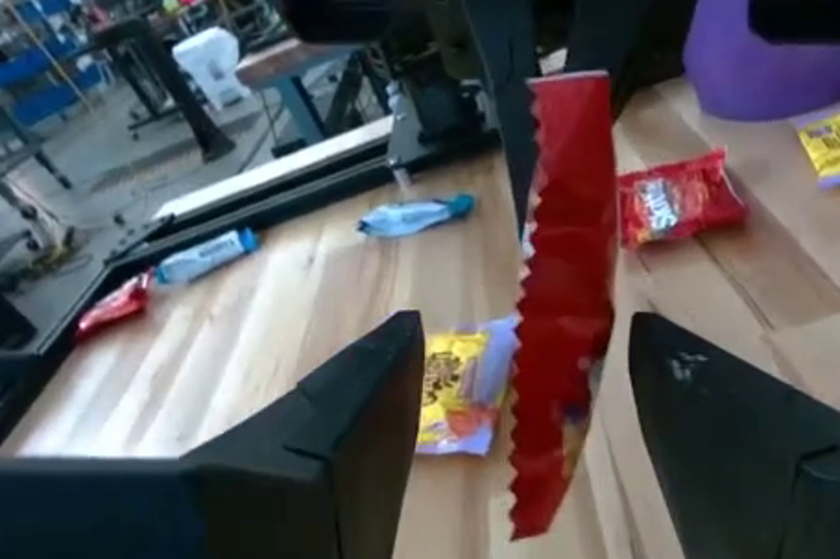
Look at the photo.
In a straight line, how far is the red candy packet near x=678, y=196 from the fingertips? I need it in m. Round it. Number only.
=> 0.27
